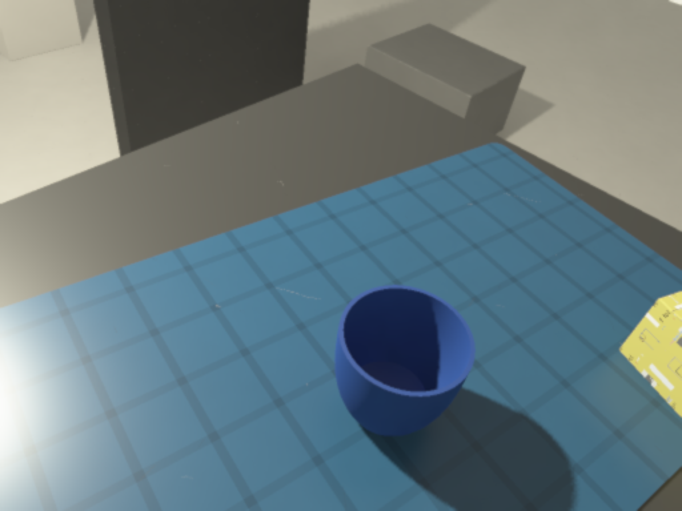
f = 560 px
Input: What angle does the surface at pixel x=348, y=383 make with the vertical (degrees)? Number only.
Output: 4
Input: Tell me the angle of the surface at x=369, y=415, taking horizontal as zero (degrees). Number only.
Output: 80
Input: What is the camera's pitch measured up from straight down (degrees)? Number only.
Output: 46
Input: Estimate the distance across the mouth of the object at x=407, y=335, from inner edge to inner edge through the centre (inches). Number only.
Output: 2.9
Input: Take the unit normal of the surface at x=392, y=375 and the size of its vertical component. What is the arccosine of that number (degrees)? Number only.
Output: 0
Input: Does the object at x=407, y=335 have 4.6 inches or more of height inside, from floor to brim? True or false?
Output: false
